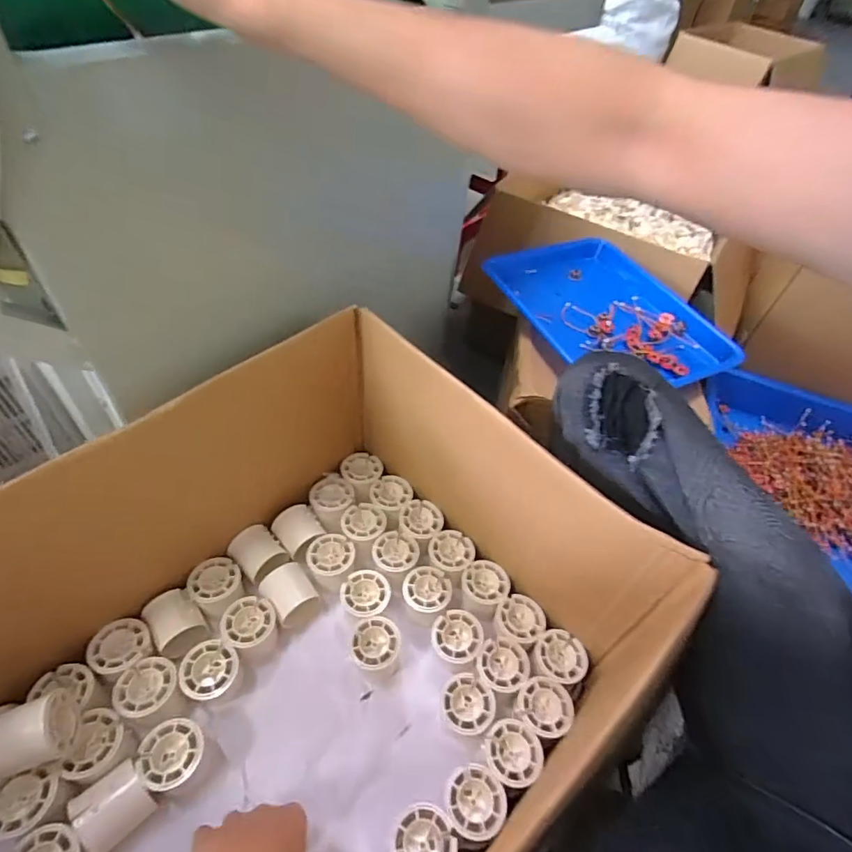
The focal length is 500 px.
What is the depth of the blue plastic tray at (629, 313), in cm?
75.8
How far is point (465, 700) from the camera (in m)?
0.50
